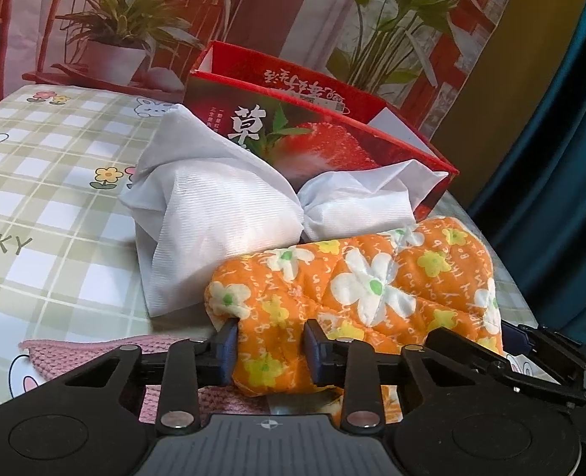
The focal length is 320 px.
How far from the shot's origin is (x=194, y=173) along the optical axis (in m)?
0.208

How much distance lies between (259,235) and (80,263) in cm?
14.0

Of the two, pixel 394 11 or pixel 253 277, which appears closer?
pixel 253 277

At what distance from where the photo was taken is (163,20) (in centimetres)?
45.7

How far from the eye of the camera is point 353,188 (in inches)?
10.28

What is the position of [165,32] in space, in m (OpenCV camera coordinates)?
(-0.231, -0.393, 0.474)

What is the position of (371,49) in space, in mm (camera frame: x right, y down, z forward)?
(157, -366, 527)

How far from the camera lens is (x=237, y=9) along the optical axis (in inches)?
18.22

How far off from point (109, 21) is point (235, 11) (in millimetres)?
251

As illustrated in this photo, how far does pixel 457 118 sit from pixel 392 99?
18.2 cm

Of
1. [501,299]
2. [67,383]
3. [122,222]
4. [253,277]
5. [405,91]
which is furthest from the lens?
[405,91]

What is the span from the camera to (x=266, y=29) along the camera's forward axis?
496mm

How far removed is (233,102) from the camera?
24.3 cm

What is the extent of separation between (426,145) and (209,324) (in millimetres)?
340

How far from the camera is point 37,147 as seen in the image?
265 millimetres

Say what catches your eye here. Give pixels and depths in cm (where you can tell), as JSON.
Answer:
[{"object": "red strawberry box", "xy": [319, 135], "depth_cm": 27.4}, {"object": "pink knitted cloth", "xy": [64, 350], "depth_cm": 14.8}, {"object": "orange flowered quilted cloth", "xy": [361, 287]}, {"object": "blue curtain", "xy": [564, 135]}]

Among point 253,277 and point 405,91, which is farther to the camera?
point 405,91

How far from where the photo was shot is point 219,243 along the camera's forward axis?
0.196 m
